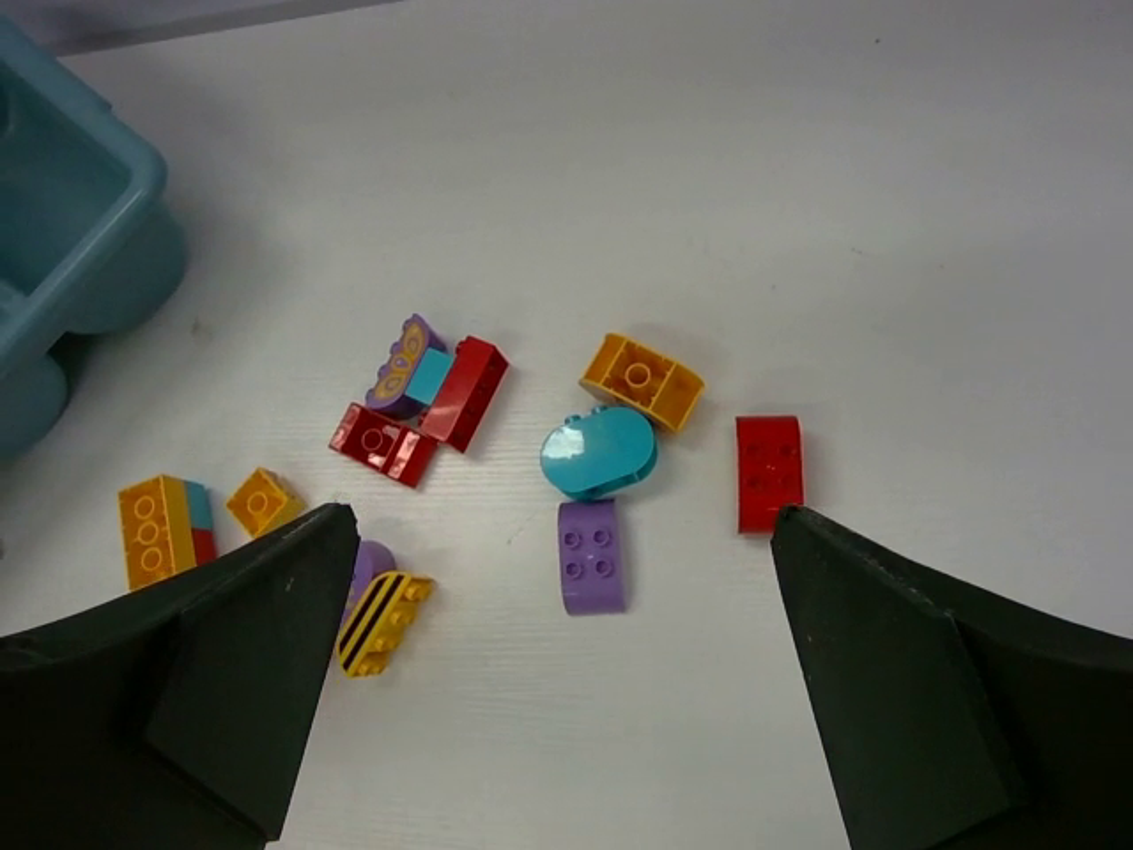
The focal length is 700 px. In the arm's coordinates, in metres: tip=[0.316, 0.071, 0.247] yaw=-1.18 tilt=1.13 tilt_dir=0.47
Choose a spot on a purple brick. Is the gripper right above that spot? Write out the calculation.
Purple brick: pixel (592, 576)
Where the gripper would land: (648, 578)
Offset right in the picture ≈ -0.028 m
Offset up in the picture ≈ 0.001 m
Picture right, in the arm's axes = (cos(yaw), sin(yaw)) = (cos(-1.18), sin(-1.18)) = (0.381, -0.925)
Picture up, in the arm's axes = (-sin(yaw), cos(yaw)) = (0.925, 0.381)
Move = offset right × picture right + offset up × picture up = -0.028 × (0.381, -0.925) + 0.001 × (0.925, 0.381) = (-0.010, 0.026) m
Target = tip + move = (0.316, 0.071) + (-0.010, 0.026) = (0.306, 0.097) m
Distance to move = √((-0.010)² + 0.026²) = 0.028 m
Lined up (within 0.02 m)? 0.028 ≥ 0.02, so no
